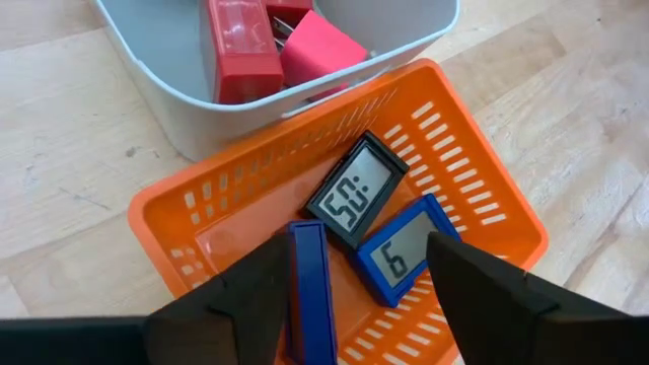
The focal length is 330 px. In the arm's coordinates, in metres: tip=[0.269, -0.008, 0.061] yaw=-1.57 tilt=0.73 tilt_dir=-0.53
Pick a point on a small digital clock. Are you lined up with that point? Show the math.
Small digital clock: at (348, 201)
Going straight down, the gripper lands at: (312, 251)
Offset right in the image: about 0.030 m
Offset up in the image: about 0.030 m
Image right, in the arm's axes = (cos(yaw), sin(yaw)) = (cos(-1.57), sin(-1.57)) = (0.001, -1.000)
Image up, in the arm's axes = (-sin(yaw), cos(yaw)) = (1.000, 0.001)
Move = offset right * image right + offset up * image up = 0.030 * (0.001, -1.000) + 0.030 * (1.000, 0.001) = (0.030, -0.030) m
Target = tip + move = (0.269, -0.008) + (0.030, -0.030) = (0.299, -0.038) m
Length of the move = sqrt(0.030^2 + (-0.030)^2) = 0.042 m
Lined up (within 0.02 m)? 0.042 >= 0.02, so no
